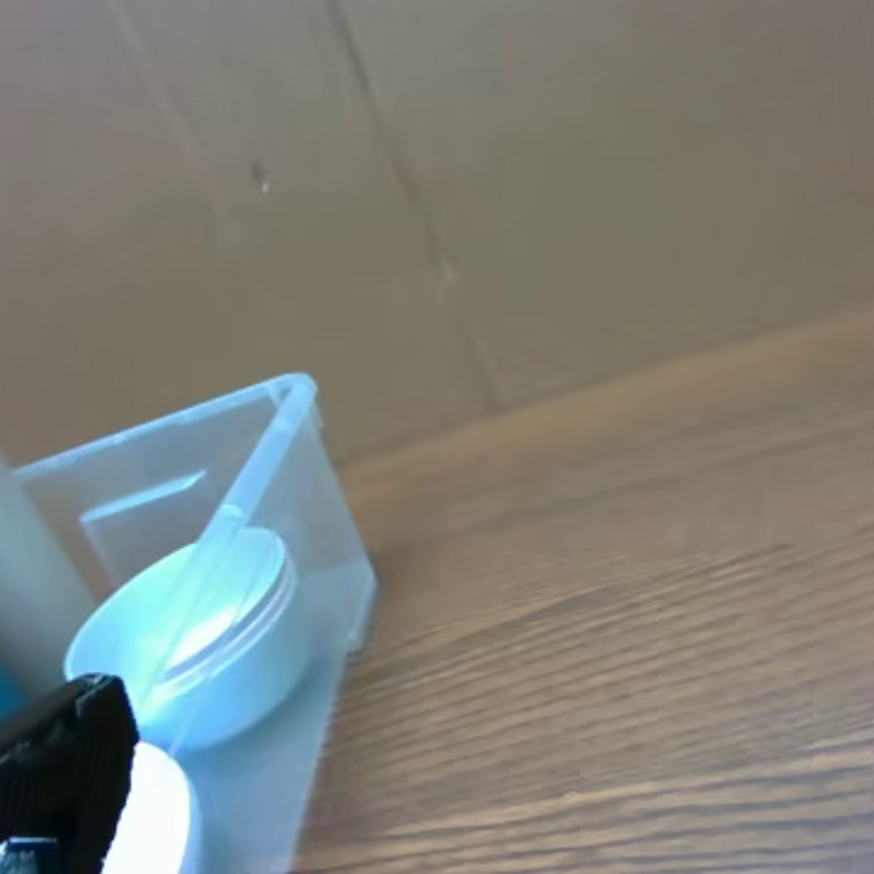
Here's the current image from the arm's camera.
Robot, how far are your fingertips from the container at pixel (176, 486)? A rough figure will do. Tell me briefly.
It measures 442 millimeters.

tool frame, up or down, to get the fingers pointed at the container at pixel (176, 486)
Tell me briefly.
Move the gripper down.

